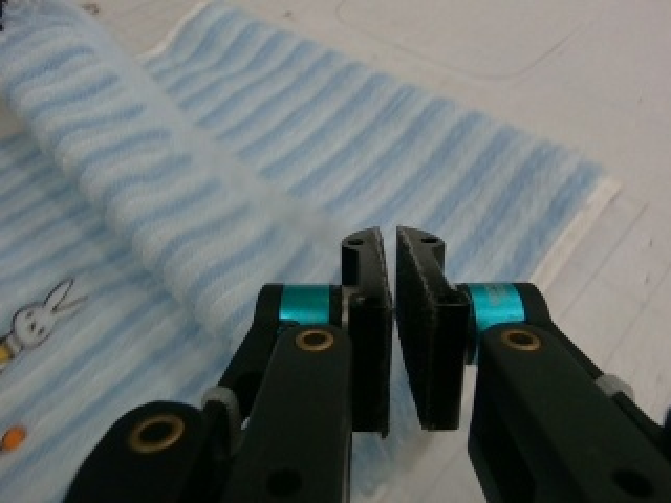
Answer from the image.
[request] How far does the cloth at (158, 210) lie from the point of view of this shot?
(A) 7.1 inches
(B) 2.3 inches
(C) 3.3 inches
(D) 4.9 inches
[reply] (A) 7.1 inches
[request] How far does the spot at (535, 101) lie from the point of view of this shot?
(A) 9.5 inches
(B) 17.8 inches
(C) 2.7 inches
(D) 5.1 inches
[reply] (A) 9.5 inches
[request] How far does the spot at (248, 210) lie from the point of view of this shot?
(A) 7.5 inches
(B) 10.6 inches
(C) 15.0 inches
(D) 5.3 inches
[reply] (A) 7.5 inches
[request] How far does the spot at (493, 457) lie from the point of view of this shot?
(A) 4.0 inches
(B) 2.6 inches
(C) 1.7 inches
[reply] (B) 2.6 inches
[request] How far does the spot at (244, 219) lie from the point of view of this shot?
(A) 7.3 inches
(B) 4.3 inches
(C) 2.5 inches
[reply] (A) 7.3 inches
[request] How far does the spot at (137, 250) lie from the point of view of this shot?
(A) 18.7 inches
(B) 11.4 inches
(C) 7.0 inches
(D) 30.5 inches
[reply] (C) 7.0 inches
[request] Depth of the spot at (363, 283) from the viewer?
(A) 6.1 inches
(B) 3.4 inches
(C) 1.9 inches
[reply] (B) 3.4 inches
[request] Length of the straight line joining the cloth at (158, 210) and the spot at (483, 470)?
(A) 11.0 inches
(B) 6.0 inches
[reply] (B) 6.0 inches
